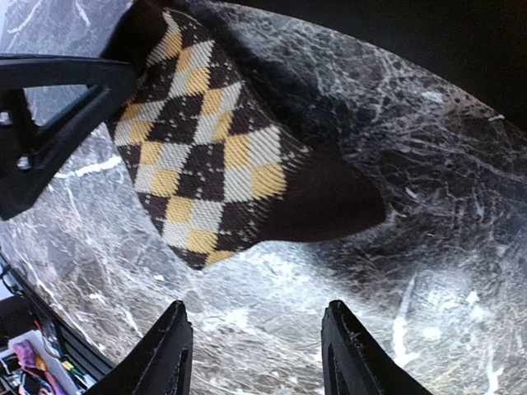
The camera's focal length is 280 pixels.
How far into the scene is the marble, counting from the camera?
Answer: 10.2 cm
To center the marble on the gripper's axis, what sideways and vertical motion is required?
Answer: Right: 7.7 cm and up: 1.0 cm
